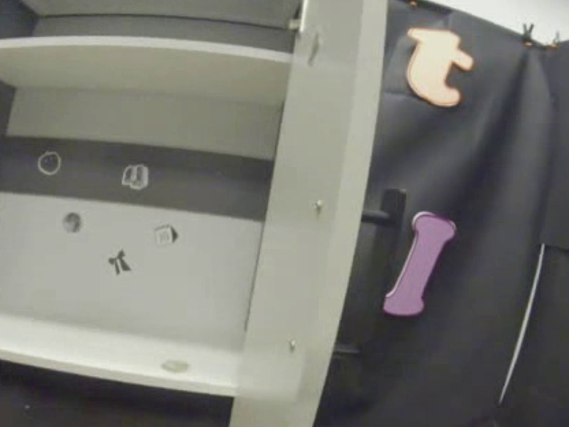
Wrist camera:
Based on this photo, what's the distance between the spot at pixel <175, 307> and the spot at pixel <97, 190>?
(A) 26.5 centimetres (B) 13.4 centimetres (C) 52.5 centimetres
A
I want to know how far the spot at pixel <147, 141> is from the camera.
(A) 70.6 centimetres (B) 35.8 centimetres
A
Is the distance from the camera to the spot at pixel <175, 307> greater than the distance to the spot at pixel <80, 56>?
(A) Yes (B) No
A
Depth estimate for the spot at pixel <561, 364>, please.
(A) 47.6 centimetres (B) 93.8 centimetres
B
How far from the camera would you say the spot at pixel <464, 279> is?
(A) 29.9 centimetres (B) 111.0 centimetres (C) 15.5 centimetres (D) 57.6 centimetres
B
